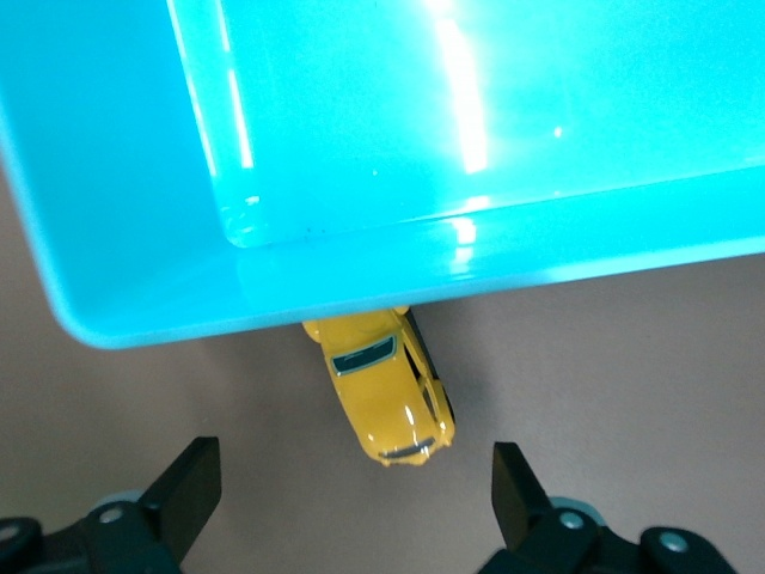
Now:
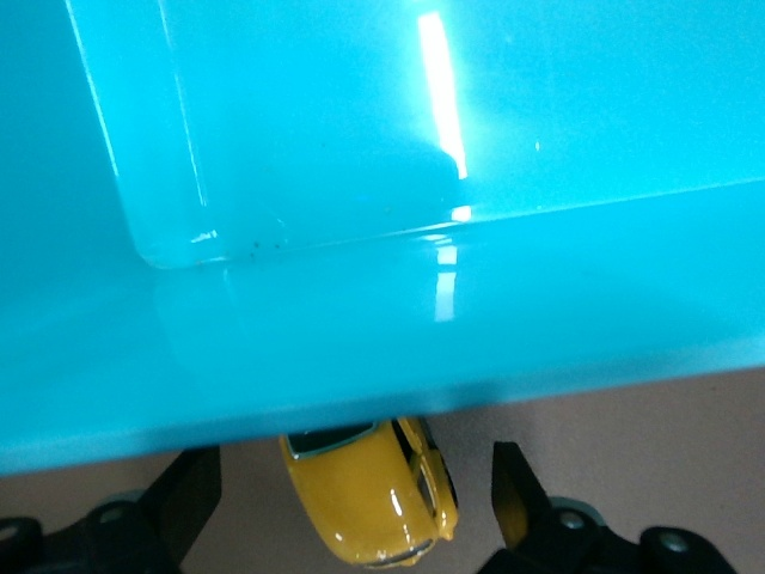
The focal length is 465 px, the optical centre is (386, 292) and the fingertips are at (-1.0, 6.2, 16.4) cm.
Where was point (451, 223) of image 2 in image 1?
[470, 209]
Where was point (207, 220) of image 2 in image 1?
[273, 212]
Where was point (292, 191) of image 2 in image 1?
[336, 191]
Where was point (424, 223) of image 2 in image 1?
[447, 209]
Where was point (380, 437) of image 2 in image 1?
[397, 360]
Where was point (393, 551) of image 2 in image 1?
[404, 445]
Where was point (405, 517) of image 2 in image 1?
[414, 421]
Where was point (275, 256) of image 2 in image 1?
[322, 238]
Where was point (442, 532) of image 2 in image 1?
[443, 439]
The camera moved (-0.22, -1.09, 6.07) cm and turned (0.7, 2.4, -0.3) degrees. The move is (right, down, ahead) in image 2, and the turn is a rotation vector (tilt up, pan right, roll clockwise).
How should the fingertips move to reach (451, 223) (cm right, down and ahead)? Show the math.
Same point in image 1: (470, 209)
Lens distortion: small
With the camera's turn undone = (470, 209) rotated by (-0.7, -2.4, 0.3) degrees = (450, 216)
Shift in y = 216 - 223 = -7 px, too small to triangulate
Depth ≈ 15.0 cm
Right of the camera = (x - centre x) · depth / focal length = (451 - 386) · 15.0 / 465 = 2.1 cm
Down from the camera = (y - centre y) · depth / focal length = (223 - 292) · 15.0 / 465 = -2.2 cm
From the fingertips = (right, down, depth) - fingertips = (2.1, -2.2, 15.0) - (-1.0, 6.2, 16.4) = (3.1, -8.4, -1.4) cm
If I closed now, would that point be between the fingertips? no
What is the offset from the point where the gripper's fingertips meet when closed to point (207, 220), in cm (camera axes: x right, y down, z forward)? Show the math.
Same point in image 1: (273, 212)
Lens distortion: small
With the camera's turn undone = (273, 212) rotated by (-0.7, -2.4, 0.3) degrees = (253, 216)
Shift in x = 253 - 207 = 46 px
Pixels from centre = 253 - 386 = -133 px
Depth = (focal length · move right - pixels from centre · move ahead) / shift = (465 · (-0.22) - (-133) · 6.07) / 46 = (-102.3 - (-807.31)) / 46 = 705.01 / 46 = 15.3 cm
Right of the camera = (x - centre x) · depth / focal length = (207 - 386) · 15.3 / 465 = -5.9 cm
Down from the camera = (y - centre y) · depth / focal length = (220 - 292) · 15.3 / 465 = -2.4 cm
From the fingertips = (right, down, depth) - fingertips = (-5.9, -2.4, 15.3) - (-1.0, 6.2, 16.4) = (-4.9, -8.6, -1.1) cm
If I closed now, would that point be between the fingertips? no
